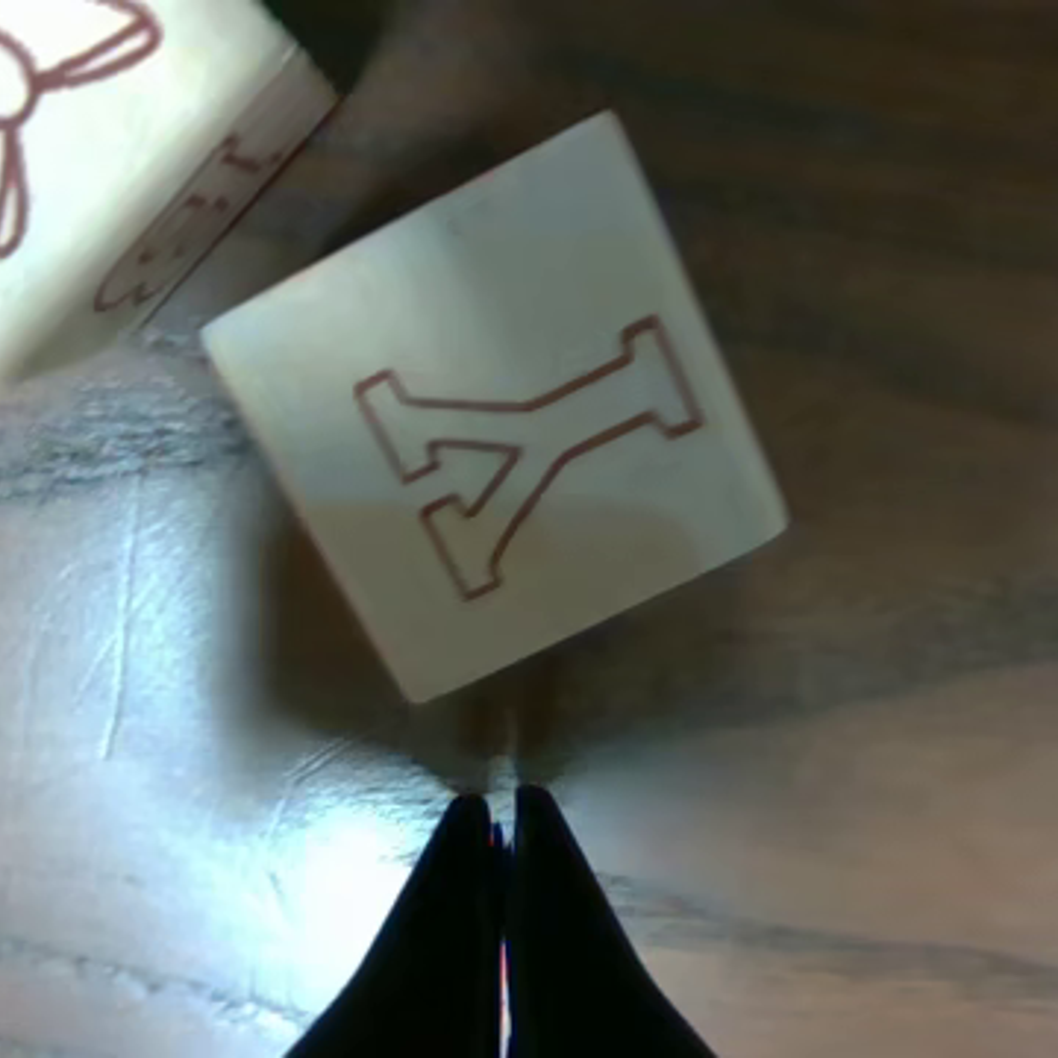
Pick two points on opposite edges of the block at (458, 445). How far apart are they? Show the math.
Physical size: about 3.4 cm
Endpoints: (305, 526), (701, 318)
Size in pixels = sqrt((701 - 305)^2 + (526 - 318)^2) = 447 px
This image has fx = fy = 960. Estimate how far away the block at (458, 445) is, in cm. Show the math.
Depth = focal length * physical size / size in pixels = 960 * 3.4 / 447 = 7.3 cm
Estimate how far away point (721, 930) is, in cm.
11.0
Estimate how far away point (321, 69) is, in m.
0.083
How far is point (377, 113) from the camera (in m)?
0.085
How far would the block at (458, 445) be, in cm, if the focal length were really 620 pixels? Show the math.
Depth = focal length * physical size / size in pixels = 620 * 3.4 / 447 = 4.7 cm
